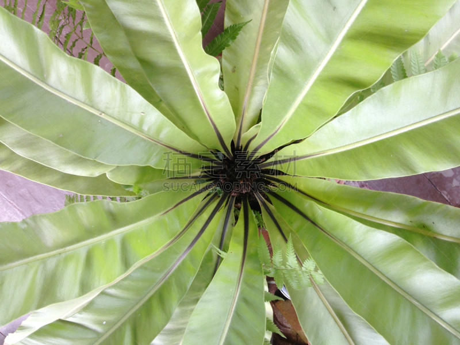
### Which one is deeper in the image, the spot at pixel [451, 42] or the spot at pixel [99, 209]?
spot at pixel [451, 42]

### What is the distance between the small fern leaflet at [224, 39] and the spot at pixel [451, 42], measured point to point, in centimetres?
36.9

### What is the distance between the camera and the small fern leaflet at [224, 39], in centimetres?
48.1

### At what distance from the camera does the spot at pixel [81, 102] appear, in centimetres?
40.4

### Report the depth value at the spot at pixel [453, 225]. [centimetres]
45.7

